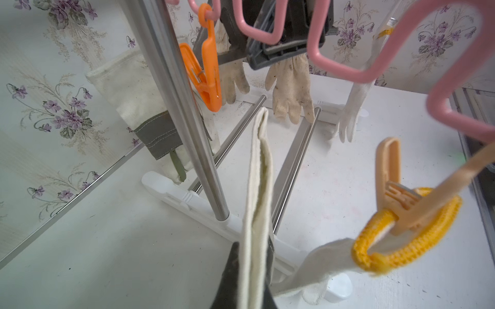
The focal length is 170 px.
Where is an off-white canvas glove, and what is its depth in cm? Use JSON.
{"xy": [293, 78], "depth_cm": 35.6}
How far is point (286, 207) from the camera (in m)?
0.336
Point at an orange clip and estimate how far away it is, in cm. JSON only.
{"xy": [208, 89], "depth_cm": 15.3}
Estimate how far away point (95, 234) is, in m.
0.330
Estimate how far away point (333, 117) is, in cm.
46.2
